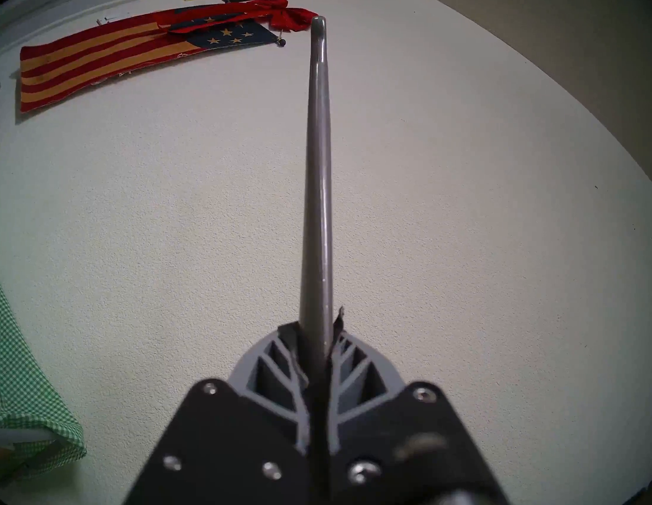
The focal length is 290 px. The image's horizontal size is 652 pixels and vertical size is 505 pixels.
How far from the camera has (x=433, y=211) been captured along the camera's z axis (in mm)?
592

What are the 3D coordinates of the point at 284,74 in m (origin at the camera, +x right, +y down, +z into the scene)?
(-0.107, -0.473, 0.724)

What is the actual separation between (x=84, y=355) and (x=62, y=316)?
6.9 centimetres

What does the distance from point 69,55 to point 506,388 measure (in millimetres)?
1290

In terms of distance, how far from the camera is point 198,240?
1.465ft

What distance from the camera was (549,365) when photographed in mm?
475

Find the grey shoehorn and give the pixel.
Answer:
[317,191]

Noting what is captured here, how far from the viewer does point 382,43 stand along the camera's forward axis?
3.121 feet

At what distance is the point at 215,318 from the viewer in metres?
0.396

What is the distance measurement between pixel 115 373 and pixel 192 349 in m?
0.106

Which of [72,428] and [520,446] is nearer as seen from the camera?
[72,428]

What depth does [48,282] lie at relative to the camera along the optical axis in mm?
357

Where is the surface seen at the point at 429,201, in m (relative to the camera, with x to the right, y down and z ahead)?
(0.219, -0.108, 0.603)

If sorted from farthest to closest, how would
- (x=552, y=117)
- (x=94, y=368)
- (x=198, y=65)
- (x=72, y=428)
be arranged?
(x=552, y=117) > (x=198, y=65) > (x=94, y=368) > (x=72, y=428)

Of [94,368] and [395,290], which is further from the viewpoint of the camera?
[395,290]

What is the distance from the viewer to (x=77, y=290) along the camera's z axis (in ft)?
1.196

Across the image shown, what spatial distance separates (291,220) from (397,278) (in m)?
0.209

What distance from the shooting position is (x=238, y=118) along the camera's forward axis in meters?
0.601
